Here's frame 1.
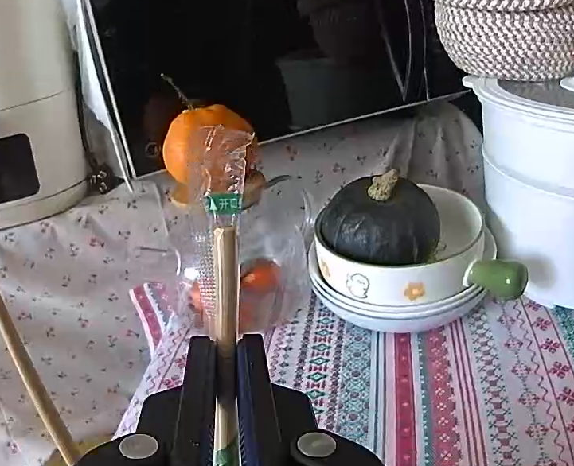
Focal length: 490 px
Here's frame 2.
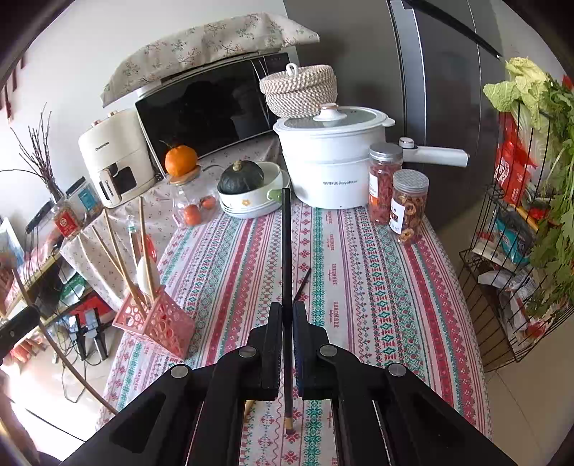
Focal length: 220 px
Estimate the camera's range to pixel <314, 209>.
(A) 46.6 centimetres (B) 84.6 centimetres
A
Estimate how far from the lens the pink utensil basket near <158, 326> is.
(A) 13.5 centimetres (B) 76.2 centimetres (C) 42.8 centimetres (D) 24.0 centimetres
D
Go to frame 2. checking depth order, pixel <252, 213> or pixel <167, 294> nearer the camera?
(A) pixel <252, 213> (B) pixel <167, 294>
B
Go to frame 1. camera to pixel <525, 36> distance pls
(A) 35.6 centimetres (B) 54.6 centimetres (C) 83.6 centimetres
A
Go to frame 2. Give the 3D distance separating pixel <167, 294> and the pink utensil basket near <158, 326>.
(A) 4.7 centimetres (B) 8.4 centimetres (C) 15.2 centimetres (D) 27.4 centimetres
A
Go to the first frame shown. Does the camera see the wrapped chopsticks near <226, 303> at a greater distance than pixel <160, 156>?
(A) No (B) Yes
A
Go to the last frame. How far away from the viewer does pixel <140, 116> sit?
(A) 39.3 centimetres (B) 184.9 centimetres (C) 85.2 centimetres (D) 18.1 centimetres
A
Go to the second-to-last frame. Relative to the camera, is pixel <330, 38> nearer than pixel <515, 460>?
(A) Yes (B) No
B
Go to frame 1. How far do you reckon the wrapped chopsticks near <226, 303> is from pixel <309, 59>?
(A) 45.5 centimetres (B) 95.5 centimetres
A
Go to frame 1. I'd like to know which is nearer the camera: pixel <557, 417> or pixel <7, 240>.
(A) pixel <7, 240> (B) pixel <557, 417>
B
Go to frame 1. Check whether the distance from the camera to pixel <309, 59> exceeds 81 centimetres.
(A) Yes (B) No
B
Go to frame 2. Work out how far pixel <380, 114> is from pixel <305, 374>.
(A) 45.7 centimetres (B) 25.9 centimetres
A
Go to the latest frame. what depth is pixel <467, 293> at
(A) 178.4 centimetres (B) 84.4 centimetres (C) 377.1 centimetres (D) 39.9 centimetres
D
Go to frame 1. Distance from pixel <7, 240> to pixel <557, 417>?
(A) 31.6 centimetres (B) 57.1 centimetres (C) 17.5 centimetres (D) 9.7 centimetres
B
